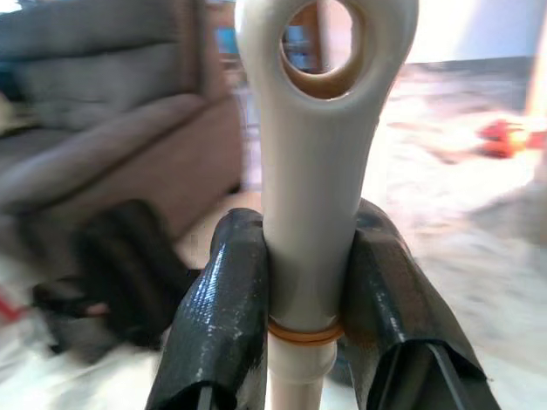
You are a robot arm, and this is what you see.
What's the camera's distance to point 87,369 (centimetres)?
The depth is 97.0 centimetres.
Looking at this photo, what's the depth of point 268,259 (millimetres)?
Roughly 79 millimetres from the viewpoint.
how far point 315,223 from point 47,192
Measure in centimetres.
Just about 97.7 centimetres.
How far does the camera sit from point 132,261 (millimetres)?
That's 958 millimetres.
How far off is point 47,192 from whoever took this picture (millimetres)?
Roughly 869 millimetres from the viewpoint.
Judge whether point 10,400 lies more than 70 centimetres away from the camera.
Yes
